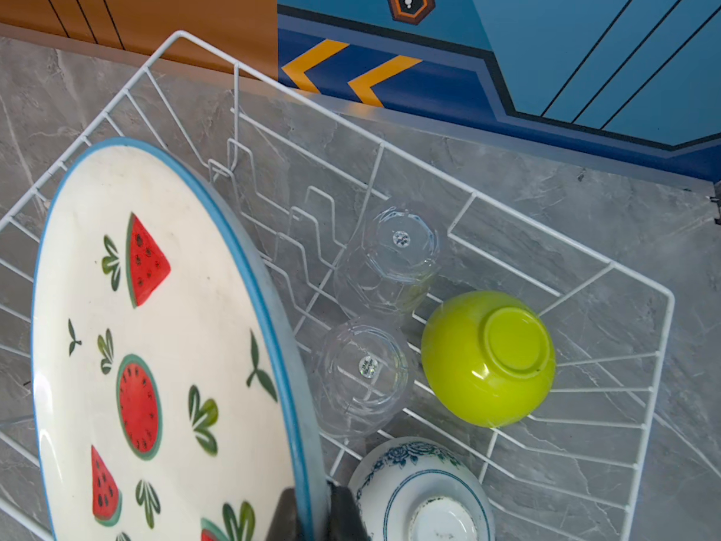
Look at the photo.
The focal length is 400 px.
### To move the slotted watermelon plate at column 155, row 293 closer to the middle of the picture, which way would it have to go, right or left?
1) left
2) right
2

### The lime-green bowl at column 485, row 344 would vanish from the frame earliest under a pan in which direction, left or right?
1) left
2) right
1

